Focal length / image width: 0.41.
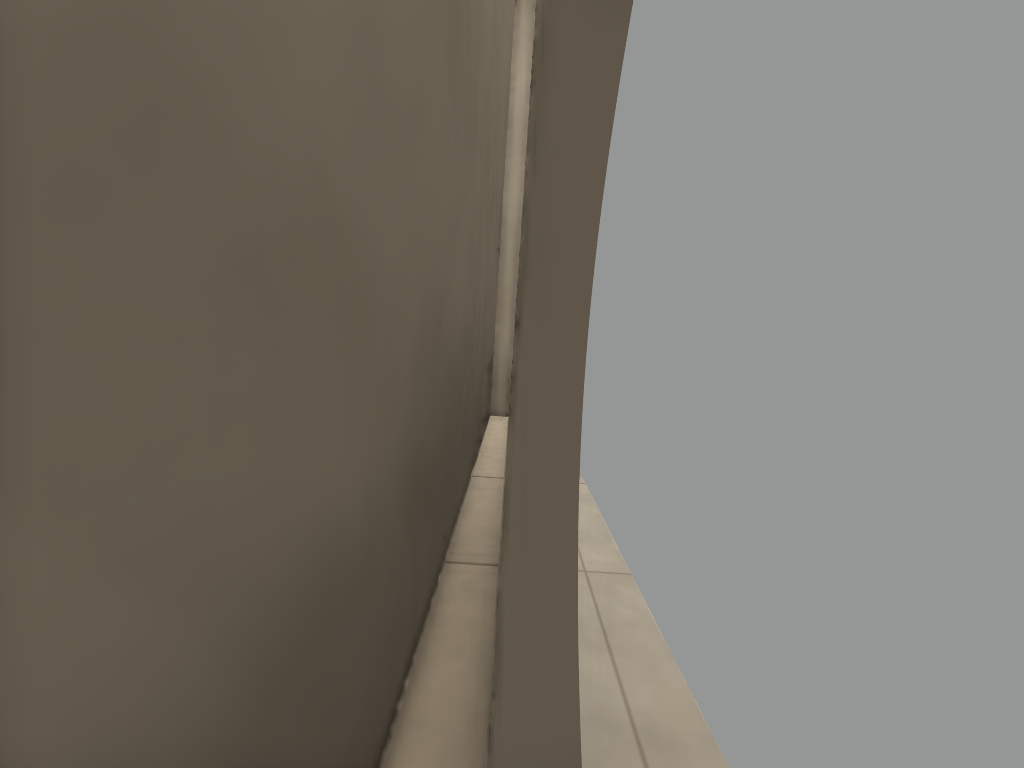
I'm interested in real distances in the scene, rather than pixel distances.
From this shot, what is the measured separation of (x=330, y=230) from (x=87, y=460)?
0.190 m

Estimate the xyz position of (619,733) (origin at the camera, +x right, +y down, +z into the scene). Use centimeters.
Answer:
(13.3, 43.2, 55.3)

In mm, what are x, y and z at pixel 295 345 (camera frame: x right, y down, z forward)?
(-116, -21, 241)

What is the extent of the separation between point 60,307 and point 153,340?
0.031m

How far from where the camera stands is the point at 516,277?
2.705 meters

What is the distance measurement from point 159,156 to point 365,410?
24.1 cm

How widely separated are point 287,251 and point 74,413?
12.9 cm

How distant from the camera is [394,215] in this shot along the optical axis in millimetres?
412

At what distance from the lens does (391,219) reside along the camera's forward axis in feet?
1.323

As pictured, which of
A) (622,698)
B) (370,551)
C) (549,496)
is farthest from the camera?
(622,698)

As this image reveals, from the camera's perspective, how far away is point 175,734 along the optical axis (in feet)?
0.550

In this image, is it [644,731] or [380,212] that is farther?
[644,731]

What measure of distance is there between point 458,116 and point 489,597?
849mm

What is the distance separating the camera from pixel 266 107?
200 millimetres

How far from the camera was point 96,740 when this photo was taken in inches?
5.28

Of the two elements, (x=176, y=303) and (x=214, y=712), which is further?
(x=214, y=712)

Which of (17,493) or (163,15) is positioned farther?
(163,15)

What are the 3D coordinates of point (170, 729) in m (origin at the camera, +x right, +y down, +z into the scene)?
(-0.126, 0.127, 0.165)

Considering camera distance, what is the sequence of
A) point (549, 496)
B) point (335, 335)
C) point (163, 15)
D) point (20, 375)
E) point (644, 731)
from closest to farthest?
point (549, 496) < point (20, 375) < point (163, 15) < point (335, 335) < point (644, 731)

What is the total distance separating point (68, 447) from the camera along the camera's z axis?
0.392ft

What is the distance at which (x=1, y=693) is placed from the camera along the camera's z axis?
10.7cm

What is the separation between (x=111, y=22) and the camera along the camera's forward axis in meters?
0.124

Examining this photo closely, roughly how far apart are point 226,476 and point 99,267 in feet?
0.314
